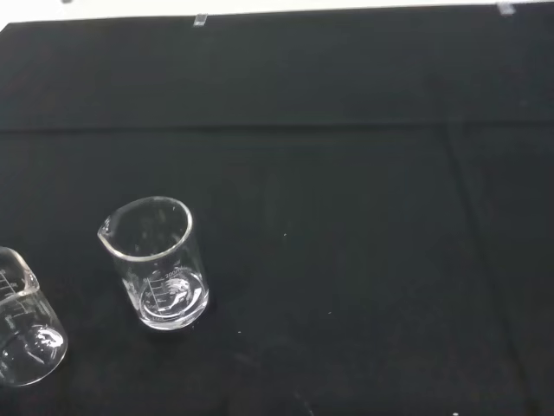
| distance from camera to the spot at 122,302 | 47.6 cm. |
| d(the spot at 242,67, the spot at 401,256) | 41.1 cm. |
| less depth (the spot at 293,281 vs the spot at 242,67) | The spot at 293,281. |
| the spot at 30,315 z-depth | 39.6 cm. |
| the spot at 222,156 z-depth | 62.2 cm. |
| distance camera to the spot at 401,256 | 49.7 cm. |
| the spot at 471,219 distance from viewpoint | 52.7 cm. |
